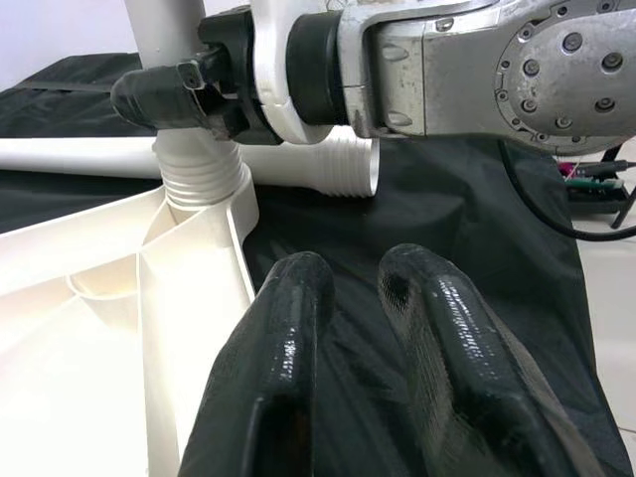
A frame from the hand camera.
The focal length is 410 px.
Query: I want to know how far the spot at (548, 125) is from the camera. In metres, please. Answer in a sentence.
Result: The distance between the lens and the spot at (548, 125) is 0.135m.
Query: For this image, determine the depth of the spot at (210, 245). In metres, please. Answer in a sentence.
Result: From the lens, the spot at (210, 245) is about 0.248m away.
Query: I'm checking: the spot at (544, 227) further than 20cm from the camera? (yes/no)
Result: Yes
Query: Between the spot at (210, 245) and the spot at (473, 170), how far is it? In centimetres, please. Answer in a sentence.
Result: A straight line from the spot at (473, 170) to the spot at (210, 245) would be 19.2cm long.
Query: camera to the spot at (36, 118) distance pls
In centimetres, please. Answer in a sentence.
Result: The distance between the lens and the spot at (36, 118) is 45.3cm.
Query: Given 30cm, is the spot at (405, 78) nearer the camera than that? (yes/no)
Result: Yes
